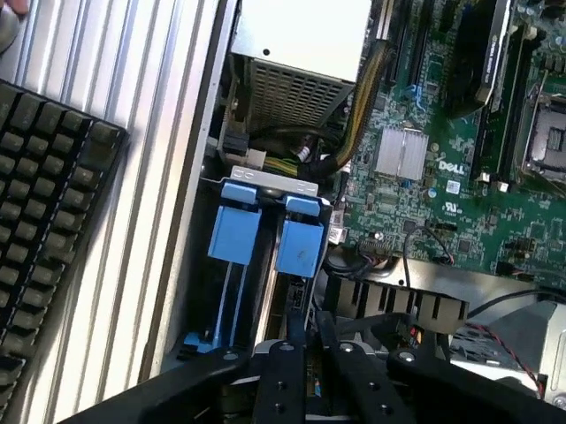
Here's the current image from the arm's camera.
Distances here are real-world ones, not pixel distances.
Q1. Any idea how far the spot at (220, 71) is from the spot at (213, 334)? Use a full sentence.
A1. The 3D distance between the spot at (220, 71) and the spot at (213, 334) comes to 146 millimetres.

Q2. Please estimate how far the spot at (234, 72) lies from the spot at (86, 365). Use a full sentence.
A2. A string stretched from the spot at (234, 72) to the spot at (86, 365) would measure 303 millimetres.

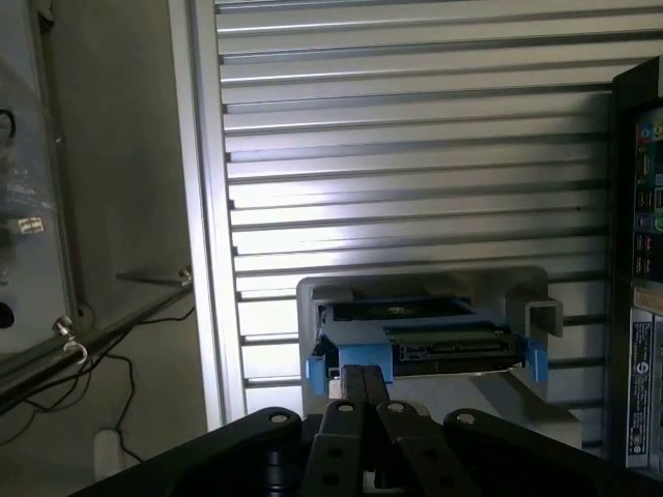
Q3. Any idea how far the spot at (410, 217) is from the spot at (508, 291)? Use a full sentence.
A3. The 3D distance between the spot at (410, 217) and the spot at (508, 291) comes to 107 millimetres.

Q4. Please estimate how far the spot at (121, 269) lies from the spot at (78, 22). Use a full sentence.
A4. A string stretched from the spot at (121, 269) to the spot at (78, 22) would measure 704 millimetres.

